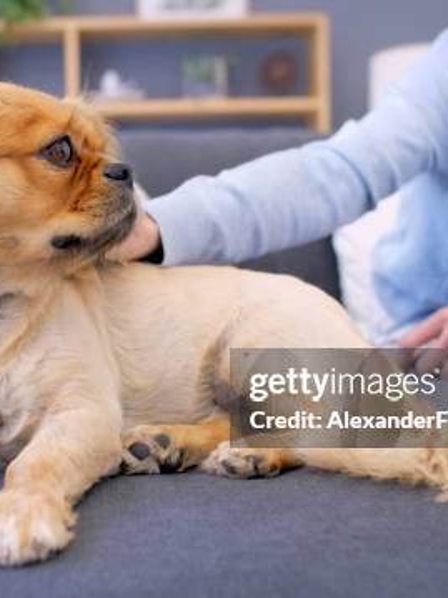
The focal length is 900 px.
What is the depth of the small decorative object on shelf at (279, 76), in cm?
417.2
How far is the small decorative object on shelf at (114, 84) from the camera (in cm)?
400.0
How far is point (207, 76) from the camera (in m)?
4.113
